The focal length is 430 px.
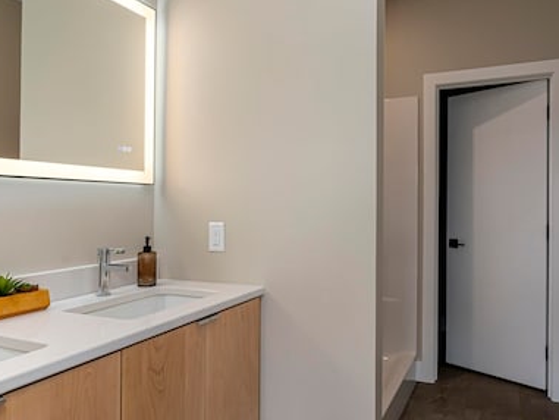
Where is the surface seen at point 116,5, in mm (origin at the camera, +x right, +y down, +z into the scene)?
(-662, -836, 1888)

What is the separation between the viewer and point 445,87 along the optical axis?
3073 millimetres

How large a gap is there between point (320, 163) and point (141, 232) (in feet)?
2.87

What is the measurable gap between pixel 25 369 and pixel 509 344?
10.2 ft

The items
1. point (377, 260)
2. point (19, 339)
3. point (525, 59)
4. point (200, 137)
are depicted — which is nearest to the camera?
point (19, 339)

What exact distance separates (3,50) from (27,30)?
0.13 meters

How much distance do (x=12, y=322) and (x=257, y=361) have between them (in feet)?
2.75

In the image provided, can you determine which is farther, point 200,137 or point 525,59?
point 525,59

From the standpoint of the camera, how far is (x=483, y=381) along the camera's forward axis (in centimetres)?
305

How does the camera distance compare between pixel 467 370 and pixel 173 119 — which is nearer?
pixel 173 119

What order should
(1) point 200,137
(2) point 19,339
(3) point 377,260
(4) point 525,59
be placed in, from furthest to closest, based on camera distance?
(4) point 525,59
(1) point 200,137
(3) point 377,260
(2) point 19,339

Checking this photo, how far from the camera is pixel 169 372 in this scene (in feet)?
4.04

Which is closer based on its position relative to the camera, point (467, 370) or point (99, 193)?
point (99, 193)

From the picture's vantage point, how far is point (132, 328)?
114 centimetres

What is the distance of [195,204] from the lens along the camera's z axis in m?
1.91

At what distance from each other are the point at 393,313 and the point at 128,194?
2.13 meters

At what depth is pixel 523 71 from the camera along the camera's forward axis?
2.80 meters

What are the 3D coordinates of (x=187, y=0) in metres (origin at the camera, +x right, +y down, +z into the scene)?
(-0.40, -0.91, 1.99)

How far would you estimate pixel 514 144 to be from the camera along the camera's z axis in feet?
9.99

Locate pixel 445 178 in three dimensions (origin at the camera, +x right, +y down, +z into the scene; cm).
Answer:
(138, -26, 350)

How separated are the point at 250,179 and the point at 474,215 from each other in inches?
87.2

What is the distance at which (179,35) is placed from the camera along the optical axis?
1998 millimetres

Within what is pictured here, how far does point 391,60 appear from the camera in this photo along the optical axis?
10.7ft
